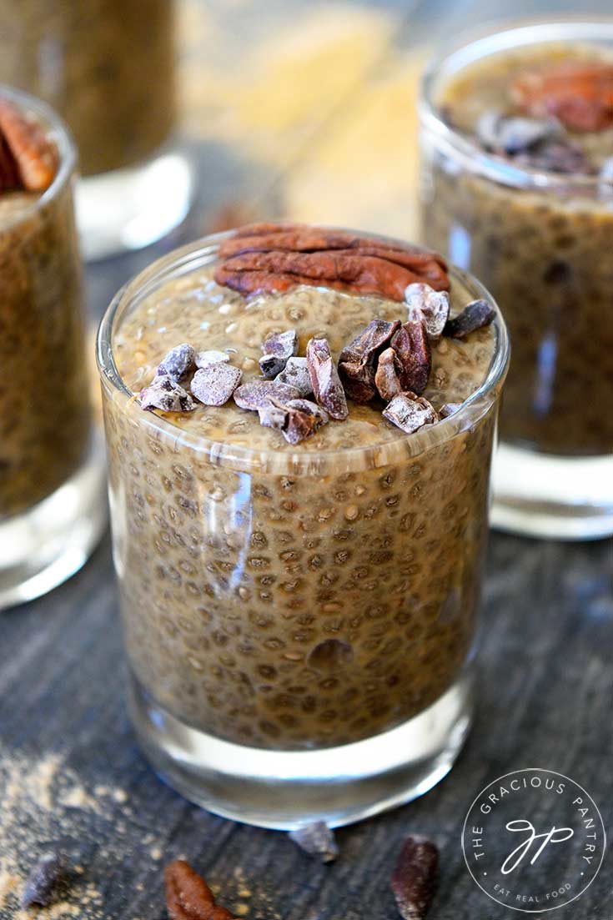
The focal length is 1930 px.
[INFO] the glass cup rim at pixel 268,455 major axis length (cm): 5.8
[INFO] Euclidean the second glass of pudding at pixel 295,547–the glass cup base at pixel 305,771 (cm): 4.7
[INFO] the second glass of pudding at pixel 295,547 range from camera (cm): 28.0
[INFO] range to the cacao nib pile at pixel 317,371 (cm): 28.0
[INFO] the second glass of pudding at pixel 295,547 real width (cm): 5.7
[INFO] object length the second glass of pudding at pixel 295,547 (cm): 9.1
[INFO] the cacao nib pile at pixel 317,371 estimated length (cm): 5.3
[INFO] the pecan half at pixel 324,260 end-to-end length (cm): 3.6
